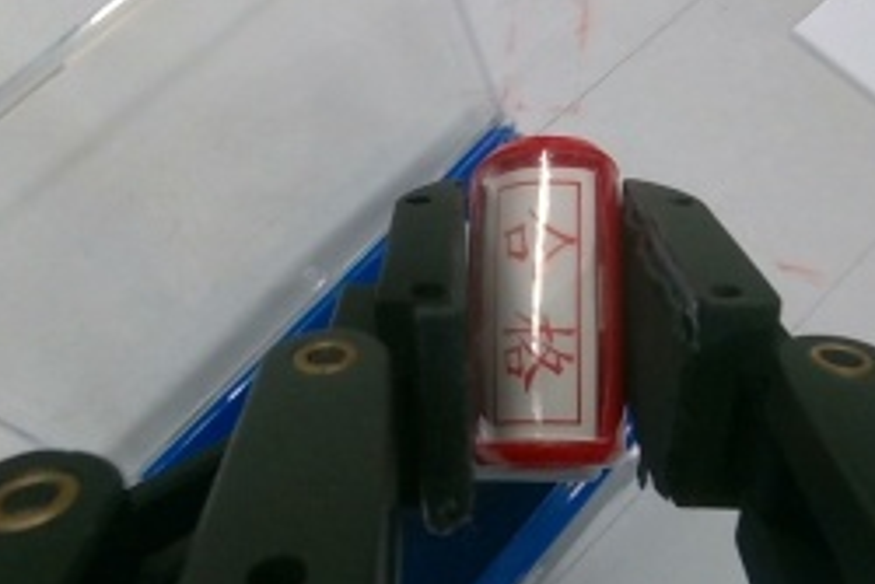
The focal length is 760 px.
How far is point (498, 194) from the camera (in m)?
0.109
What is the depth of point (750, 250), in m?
0.216
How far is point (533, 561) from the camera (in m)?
0.175
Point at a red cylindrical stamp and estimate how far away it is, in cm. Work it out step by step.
Position in the image: (544, 194)
Edge pixels: (546, 138), (546, 466)
Apparent size = 466 - 138 = 328 px
Real size ≈ 4.6 cm
Depth = focal length × real size / apparent size = 760 × 4.6 / 328 = 10.7 cm
